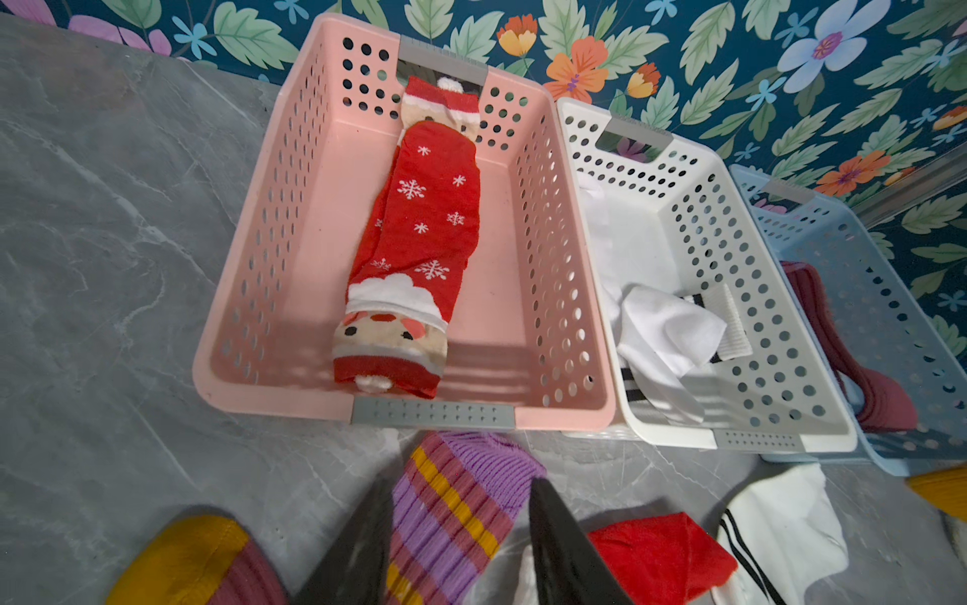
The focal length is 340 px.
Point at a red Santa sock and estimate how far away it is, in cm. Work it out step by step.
Position in the image: (418, 236)
Edge pixels: (366, 225), (472, 254)
Apparent span = √((472 − 366)² + (254 − 225)²) = 110 px
Actual span ≈ 9.2 cm
Depth = focal length × actual span / apparent span = 340 × 9.2 / 110 = 28.4 cm
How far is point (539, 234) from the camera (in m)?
0.303
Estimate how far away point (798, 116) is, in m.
0.435
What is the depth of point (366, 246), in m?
0.273
